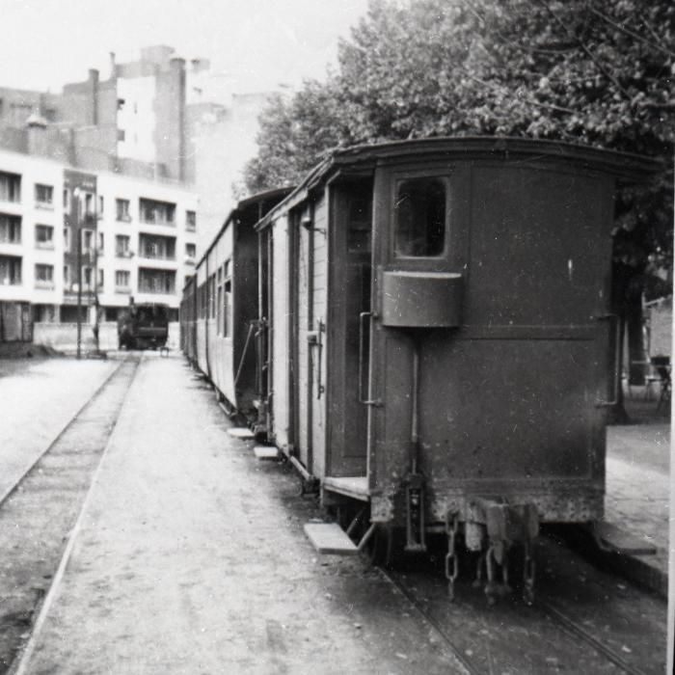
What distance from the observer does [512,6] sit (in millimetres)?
10086

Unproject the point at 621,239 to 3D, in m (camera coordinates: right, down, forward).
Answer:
(4.04, -1.39, 12.30)

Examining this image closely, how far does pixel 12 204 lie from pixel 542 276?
47.5 meters

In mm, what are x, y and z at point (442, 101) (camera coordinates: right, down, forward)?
(1514, -3412, 12508)

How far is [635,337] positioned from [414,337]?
16.3 m

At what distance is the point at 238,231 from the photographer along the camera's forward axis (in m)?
11.9

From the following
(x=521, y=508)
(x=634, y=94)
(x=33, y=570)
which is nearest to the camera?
(x=521, y=508)

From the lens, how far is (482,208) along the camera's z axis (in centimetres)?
544

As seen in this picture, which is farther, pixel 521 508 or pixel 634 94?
pixel 634 94

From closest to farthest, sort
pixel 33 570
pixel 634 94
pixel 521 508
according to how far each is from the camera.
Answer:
pixel 521 508 → pixel 33 570 → pixel 634 94

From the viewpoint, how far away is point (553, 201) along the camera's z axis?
550 centimetres

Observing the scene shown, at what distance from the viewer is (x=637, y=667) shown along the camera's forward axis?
14.8ft

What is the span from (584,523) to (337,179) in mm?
2820

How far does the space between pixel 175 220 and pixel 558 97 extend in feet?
178

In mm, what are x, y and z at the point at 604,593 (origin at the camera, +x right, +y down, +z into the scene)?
(1796, 1725, 5824)

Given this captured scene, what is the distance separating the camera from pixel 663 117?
29.0 feet

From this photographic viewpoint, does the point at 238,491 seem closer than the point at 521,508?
No

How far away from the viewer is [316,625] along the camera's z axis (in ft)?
16.9

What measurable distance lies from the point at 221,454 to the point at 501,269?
280 inches

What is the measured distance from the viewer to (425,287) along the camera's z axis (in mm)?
5293

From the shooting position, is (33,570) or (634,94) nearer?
(33,570)

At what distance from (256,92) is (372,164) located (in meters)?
33.8

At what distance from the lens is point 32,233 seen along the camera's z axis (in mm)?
49719
